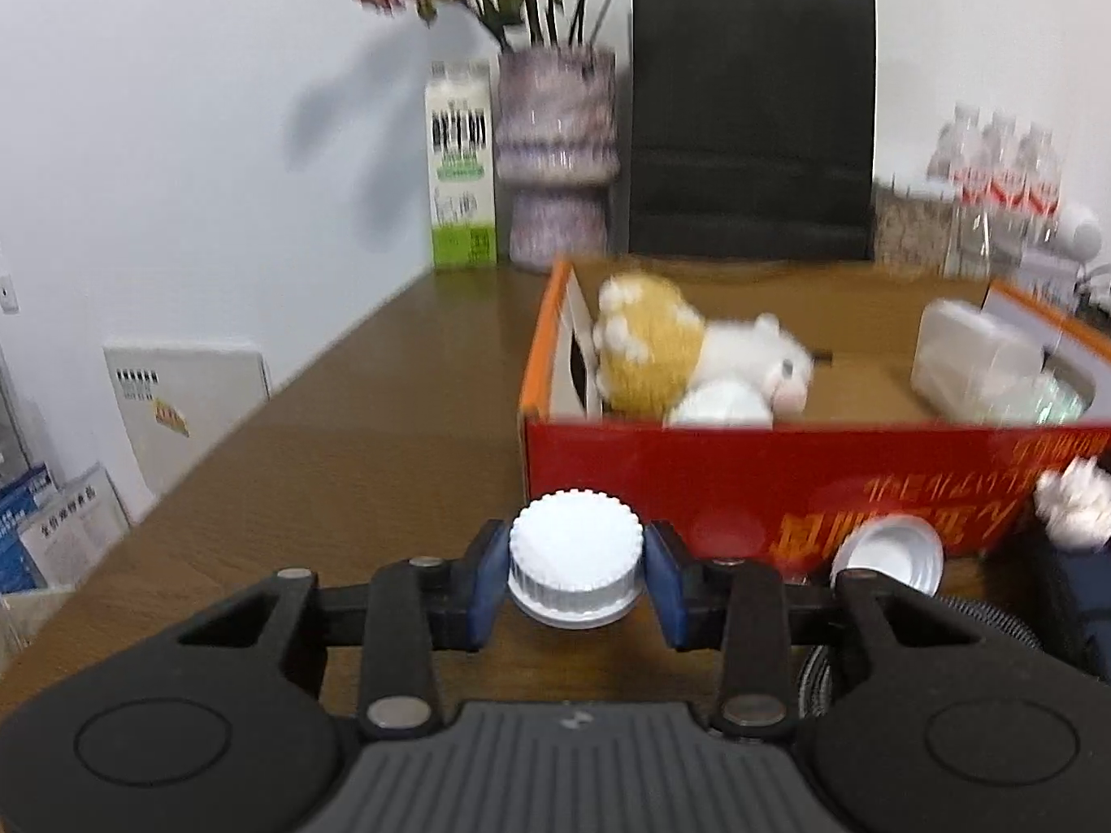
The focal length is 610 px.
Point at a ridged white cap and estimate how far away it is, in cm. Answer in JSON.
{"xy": [576, 544], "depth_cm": 13.1}
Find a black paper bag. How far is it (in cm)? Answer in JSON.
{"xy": [752, 81], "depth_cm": 54.6}
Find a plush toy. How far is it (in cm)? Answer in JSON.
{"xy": [657, 349], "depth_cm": 31.0}
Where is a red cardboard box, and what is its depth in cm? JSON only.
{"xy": [784, 492], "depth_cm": 19.7}
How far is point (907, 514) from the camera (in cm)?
20.2
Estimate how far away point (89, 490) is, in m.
1.030
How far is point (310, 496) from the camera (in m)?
0.276
